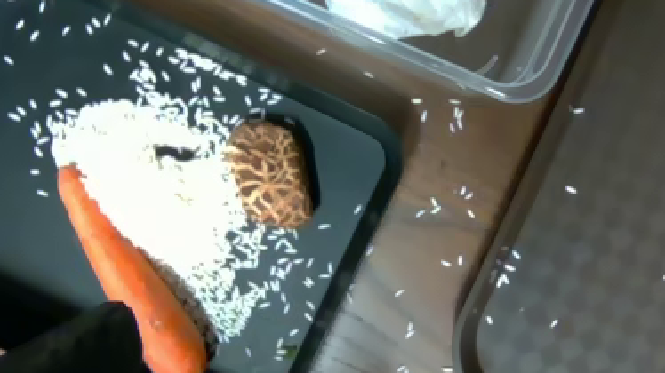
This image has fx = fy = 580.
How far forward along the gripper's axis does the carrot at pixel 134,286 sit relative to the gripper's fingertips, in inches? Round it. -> 7 in
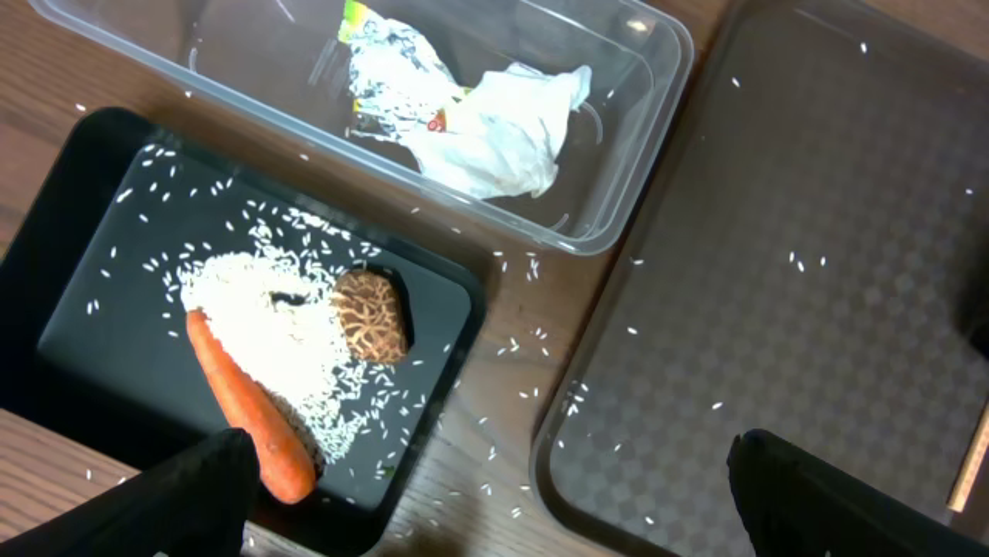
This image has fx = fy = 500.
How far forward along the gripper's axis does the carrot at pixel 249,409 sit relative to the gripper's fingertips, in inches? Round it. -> 7 in
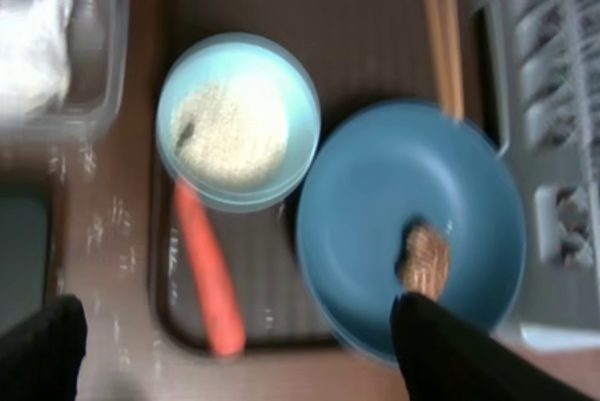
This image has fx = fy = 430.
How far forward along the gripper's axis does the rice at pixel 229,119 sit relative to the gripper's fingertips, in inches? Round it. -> 10 in
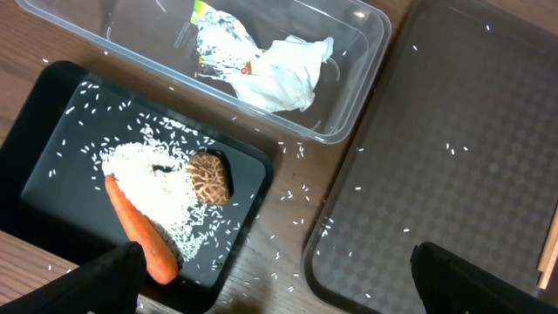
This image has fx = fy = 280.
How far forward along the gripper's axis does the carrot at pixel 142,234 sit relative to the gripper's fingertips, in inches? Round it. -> 7 in
